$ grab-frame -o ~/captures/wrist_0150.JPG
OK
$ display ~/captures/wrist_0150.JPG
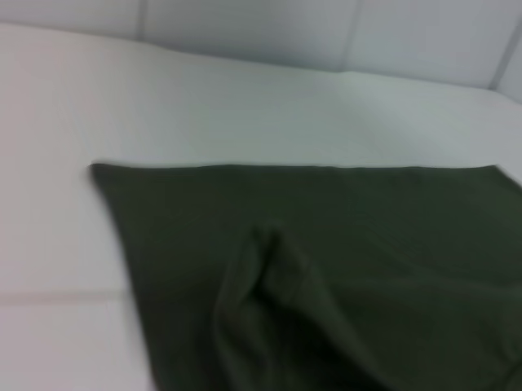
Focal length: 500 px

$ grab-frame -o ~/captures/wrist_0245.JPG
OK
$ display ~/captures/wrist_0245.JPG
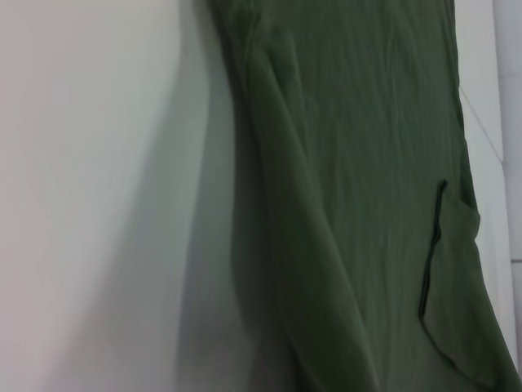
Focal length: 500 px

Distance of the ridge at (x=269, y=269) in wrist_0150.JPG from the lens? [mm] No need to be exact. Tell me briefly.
370 mm.
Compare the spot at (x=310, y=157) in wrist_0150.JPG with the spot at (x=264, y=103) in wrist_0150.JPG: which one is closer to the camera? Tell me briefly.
Going with the spot at (x=310, y=157) in wrist_0150.JPG.
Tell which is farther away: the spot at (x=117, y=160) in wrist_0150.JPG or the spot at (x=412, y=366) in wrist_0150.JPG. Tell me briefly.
The spot at (x=117, y=160) in wrist_0150.JPG is more distant.
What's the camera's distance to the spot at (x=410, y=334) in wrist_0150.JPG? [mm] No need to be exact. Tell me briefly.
The depth is 353 mm.
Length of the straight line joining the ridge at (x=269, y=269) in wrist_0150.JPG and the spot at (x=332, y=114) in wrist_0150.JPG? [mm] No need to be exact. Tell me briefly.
The distance is about 397 mm.
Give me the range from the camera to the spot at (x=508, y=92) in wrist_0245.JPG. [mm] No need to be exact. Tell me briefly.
1000 mm, roughly.
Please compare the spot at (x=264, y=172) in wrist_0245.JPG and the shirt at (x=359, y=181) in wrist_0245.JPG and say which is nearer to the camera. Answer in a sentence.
It looks like the spot at (x=264, y=172) in wrist_0245.JPG is nearer.
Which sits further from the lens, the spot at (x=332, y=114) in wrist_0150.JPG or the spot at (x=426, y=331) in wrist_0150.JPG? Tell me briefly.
That's the spot at (x=332, y=114) in wrist_0150.JPG.
